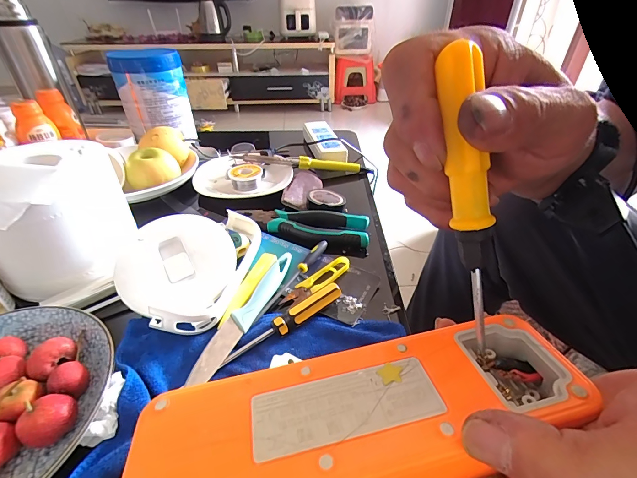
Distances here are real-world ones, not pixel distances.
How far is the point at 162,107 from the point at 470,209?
650mm

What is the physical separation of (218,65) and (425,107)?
7.291ft

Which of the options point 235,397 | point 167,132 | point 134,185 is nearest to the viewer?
point 235,397

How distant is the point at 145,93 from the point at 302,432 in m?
0.66

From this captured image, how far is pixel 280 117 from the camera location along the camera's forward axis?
7.166 ft

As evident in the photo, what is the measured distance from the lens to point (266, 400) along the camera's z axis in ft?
0.47

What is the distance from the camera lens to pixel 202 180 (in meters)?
0.53

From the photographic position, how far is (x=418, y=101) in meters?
0.13

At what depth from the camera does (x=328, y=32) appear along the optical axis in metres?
2.10

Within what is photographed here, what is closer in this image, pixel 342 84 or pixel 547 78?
pixel 547 78

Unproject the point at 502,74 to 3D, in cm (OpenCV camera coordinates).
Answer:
(8.1, -7.2, 14.3)

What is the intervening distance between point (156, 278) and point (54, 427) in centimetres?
13.9

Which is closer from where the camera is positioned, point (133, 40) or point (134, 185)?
point (134, 185)

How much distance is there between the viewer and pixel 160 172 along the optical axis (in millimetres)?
484

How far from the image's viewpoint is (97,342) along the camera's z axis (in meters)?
0.28

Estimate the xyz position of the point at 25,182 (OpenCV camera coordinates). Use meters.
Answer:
(-0.247, -0.048, 0.276)

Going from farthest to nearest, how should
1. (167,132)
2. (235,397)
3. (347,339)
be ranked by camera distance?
(167,132)
(347,339)
(235,397)

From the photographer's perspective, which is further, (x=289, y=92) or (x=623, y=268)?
(x=289, y=92)

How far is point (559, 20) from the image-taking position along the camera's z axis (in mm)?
1781

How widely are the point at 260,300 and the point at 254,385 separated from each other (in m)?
0.19

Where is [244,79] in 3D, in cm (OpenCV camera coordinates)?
(-46.1, -99.2, 203.8)

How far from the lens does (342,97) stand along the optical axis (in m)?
2.26
